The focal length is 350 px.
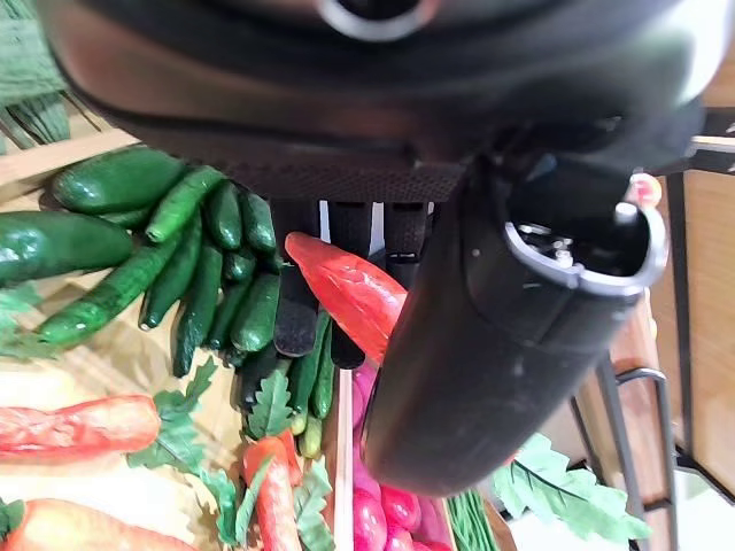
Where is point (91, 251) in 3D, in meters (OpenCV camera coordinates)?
(-0.235, -0.030, 0.271)

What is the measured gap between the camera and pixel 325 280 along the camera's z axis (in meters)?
0.12

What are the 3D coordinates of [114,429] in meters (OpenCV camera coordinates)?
(-0.180, 0.092, 0.225)

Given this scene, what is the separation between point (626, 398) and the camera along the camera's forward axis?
578mm

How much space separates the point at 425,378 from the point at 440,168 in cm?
4.1

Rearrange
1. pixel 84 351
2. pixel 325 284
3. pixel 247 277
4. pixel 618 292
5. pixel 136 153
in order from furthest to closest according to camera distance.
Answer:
pixel 247 277 → pixel 136 153 → pixel 84 351 → pixel 325 284 → pixel 618 292

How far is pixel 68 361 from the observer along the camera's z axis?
237 mm

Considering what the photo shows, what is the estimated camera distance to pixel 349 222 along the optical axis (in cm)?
13.5

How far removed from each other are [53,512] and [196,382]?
0.13 m

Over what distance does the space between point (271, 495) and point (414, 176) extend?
317 millimetres

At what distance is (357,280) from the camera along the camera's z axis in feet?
0.39

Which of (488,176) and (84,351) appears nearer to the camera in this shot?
(488,176)

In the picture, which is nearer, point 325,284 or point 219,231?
point 325,284

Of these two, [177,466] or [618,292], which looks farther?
[177,466]

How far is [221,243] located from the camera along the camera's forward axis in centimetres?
40.2

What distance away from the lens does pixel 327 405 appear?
459 millimetres

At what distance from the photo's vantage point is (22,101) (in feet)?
0.77

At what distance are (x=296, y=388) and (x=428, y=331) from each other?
1.313ft

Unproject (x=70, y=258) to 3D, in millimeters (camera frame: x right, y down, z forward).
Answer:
(-237, -23, 256)

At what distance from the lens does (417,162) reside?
6.0 centimetres

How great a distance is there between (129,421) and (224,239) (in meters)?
0.22

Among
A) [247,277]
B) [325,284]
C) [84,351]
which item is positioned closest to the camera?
[325,284]

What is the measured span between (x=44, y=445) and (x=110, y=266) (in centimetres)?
15.5
